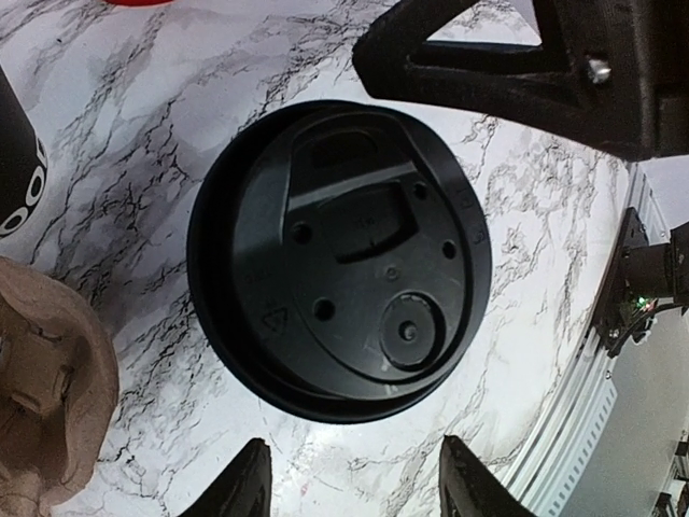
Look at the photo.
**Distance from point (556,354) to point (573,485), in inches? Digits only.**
6.3

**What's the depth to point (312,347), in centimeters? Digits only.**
7.5

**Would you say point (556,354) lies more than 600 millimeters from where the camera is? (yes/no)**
no

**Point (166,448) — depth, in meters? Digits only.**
0.159

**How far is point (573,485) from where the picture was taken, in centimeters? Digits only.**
28.4

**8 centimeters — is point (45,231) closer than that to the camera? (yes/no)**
no

